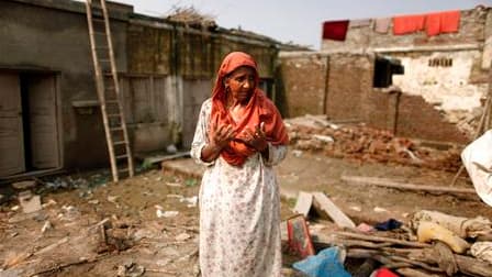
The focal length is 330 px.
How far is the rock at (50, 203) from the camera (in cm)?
534.4
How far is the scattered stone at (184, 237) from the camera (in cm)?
410.2
